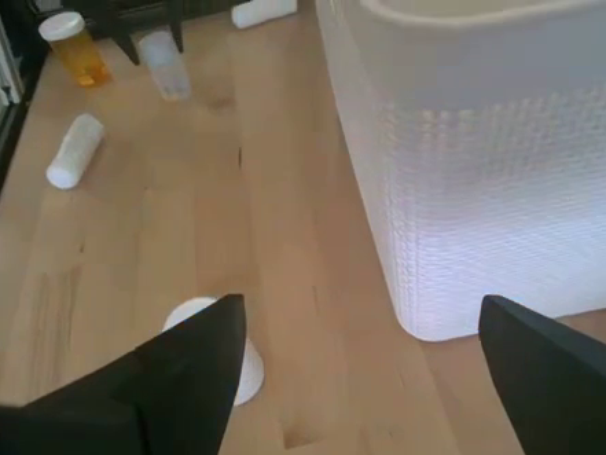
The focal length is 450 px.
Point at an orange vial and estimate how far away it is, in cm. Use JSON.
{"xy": [62, 28], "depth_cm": 46.5}
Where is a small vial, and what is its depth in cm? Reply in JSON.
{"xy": [164, 59], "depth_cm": 44.2}
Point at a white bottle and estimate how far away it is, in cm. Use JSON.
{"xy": [84, 136], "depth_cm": 42.0}
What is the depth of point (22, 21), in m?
0.536
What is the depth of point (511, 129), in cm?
12.9
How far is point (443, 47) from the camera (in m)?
0.104
